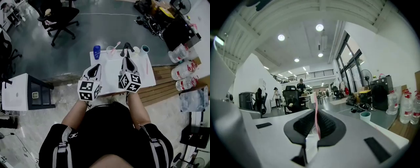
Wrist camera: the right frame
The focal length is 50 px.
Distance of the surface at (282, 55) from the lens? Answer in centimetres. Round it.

approx. 490 centimetres

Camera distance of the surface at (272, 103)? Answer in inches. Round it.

approx. 121 inches

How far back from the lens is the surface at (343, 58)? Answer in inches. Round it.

approx. 161 inches

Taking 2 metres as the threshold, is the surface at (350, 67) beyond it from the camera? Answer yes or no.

yes

